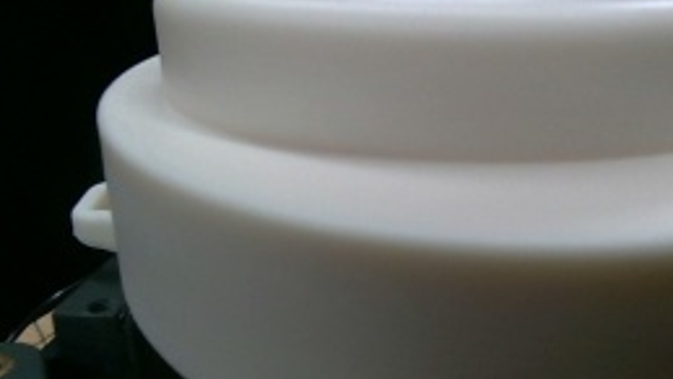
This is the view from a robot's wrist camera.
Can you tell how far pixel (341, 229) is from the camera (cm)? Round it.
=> Maybe 4 centimeters.
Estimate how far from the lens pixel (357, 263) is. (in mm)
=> Maybe 43 millimeters.
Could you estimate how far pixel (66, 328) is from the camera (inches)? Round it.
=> Approximately 3 inches.
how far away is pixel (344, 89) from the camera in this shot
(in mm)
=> Pixel (344, 89) sits about 48 millimeters away.
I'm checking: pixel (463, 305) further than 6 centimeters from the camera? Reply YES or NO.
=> NO
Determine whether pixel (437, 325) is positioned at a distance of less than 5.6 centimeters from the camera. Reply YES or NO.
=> YES
